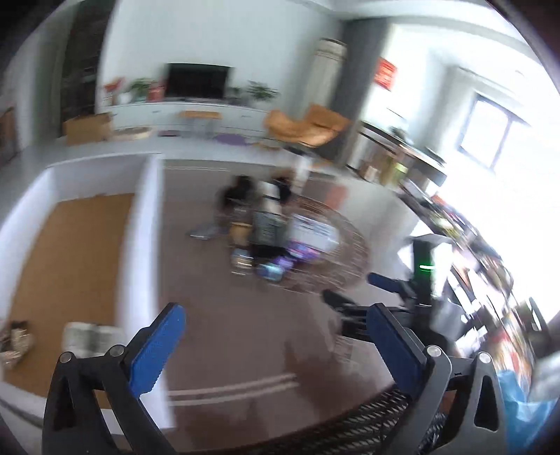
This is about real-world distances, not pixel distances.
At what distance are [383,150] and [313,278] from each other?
2365 mm

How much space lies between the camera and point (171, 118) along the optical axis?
85.86 inches

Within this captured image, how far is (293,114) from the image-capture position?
2.729 meters

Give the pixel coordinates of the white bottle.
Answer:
(89,337)

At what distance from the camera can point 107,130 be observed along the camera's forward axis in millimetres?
1782

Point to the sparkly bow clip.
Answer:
(15, 341)

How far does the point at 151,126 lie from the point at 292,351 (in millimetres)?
2973

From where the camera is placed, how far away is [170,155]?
181.0cm

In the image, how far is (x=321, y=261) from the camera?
1.390 ft

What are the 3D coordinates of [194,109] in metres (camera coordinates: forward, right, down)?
(2.200, -1.003, -1.684)

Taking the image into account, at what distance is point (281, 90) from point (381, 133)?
1.486 m

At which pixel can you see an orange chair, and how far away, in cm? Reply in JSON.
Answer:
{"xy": [308, 127], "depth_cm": 193.1}

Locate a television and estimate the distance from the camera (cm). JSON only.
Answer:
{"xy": [197, 82], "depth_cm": 206.8}

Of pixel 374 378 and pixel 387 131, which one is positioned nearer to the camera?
pixel 374 378

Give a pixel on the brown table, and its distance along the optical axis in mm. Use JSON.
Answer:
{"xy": [244, 336], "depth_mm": 272}

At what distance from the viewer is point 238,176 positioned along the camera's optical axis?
0.518 m

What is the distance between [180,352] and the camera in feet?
0.755

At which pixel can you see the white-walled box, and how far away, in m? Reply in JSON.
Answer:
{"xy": [139, 245], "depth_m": 0.226}

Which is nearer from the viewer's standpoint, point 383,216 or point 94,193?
point 94,193

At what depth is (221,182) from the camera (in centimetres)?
55.7

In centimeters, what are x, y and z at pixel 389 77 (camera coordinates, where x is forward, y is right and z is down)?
(178.0, 141.5, -202.8)

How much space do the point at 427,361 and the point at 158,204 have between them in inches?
19.91

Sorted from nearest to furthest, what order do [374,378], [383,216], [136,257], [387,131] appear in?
[136,257], [374,378], [383,216], [387,131]
